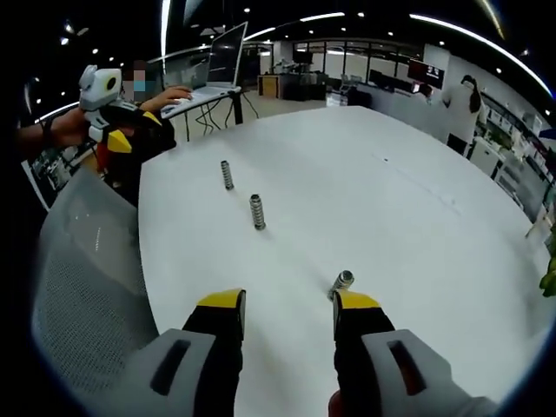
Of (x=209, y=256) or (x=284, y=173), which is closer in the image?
(x=209, y=256)

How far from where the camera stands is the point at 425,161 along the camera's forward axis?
0.456 meters

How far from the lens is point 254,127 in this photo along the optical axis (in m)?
0.599

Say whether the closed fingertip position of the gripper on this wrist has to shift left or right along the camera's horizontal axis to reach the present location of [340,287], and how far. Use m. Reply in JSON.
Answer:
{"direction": "right", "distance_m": 0.053}

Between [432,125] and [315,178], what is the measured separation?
111.3 centimetres

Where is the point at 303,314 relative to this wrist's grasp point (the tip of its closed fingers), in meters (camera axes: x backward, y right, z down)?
(-0.058, 0.017, 0.052)

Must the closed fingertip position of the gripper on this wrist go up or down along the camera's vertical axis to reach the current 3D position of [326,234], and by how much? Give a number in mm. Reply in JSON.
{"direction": "up", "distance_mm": 30}

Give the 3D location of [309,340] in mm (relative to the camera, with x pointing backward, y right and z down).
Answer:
(-161, 26, 137)

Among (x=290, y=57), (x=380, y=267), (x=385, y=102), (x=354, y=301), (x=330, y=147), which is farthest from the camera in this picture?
(x=290, y=57)

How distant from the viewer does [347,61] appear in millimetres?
3959

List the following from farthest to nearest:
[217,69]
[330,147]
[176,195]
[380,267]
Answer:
[217,69]
[330,147]
[176,195]
[380,267]

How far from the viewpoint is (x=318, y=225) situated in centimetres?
27.7

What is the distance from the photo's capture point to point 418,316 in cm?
16.1

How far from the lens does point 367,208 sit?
0.993 feet

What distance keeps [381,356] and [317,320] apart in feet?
0.499

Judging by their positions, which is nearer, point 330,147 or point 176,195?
point 176,195

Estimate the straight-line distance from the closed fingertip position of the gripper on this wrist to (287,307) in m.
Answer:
0.079

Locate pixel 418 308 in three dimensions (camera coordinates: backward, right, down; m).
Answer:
(-0.168, 0.174, 0.126)

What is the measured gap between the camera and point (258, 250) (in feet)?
0.808

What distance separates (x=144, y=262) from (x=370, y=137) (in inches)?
27.48

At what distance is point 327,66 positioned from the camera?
4.343 m

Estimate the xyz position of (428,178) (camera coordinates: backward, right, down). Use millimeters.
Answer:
(-381, 389, -92)

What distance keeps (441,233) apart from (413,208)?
79 mm

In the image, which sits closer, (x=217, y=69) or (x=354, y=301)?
(x=354, y=301)

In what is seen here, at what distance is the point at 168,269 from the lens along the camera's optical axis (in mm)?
219

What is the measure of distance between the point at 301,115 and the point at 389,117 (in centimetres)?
54.3

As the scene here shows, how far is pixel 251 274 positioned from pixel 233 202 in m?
0.144
